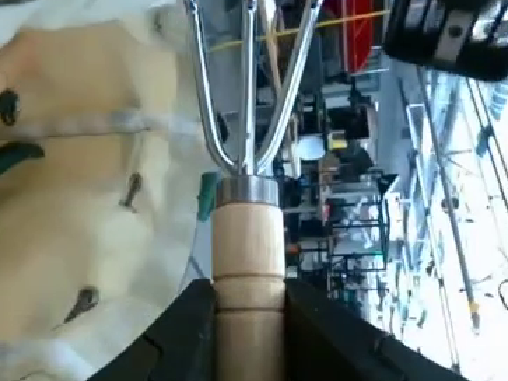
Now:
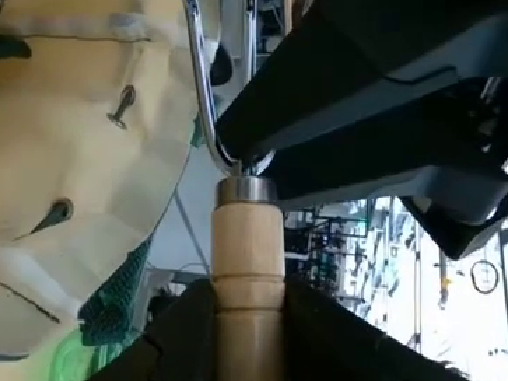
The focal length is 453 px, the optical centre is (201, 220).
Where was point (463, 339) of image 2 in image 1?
[506, 364]
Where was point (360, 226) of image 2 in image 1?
[377, 259]
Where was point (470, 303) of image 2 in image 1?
[504, 324]
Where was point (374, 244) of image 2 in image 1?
[395, 276]
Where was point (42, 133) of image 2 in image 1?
[63, 228]
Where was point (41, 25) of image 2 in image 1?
[52, 128]
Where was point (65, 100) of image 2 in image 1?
[79, 193]
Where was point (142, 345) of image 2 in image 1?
on the gripper
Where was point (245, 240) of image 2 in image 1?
moved
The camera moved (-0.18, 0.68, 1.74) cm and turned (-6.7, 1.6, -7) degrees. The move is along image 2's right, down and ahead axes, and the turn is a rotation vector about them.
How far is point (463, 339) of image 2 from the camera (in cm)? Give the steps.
Match in image 1: (506, 364)
Lens distortion: small
Without the rotation = (506, 364) rotated by (6.7, -1.6, 7) degrees = (463, 339)
Shift in x = 463 - 463 = 0 px, too small to triangulate
Depth by eye ~ 405.2 cm
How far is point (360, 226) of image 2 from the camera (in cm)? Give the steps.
Match in image 1: (377, 259)
Lens distortion: small
Without the rotation = (377, 259) rotated by (6.7, -1.6, 7) degrees = (359, 226)
Shift in x = 359 - 360 = -1 px, too small to triangulate
Depth by eye ~ 562.5 cm
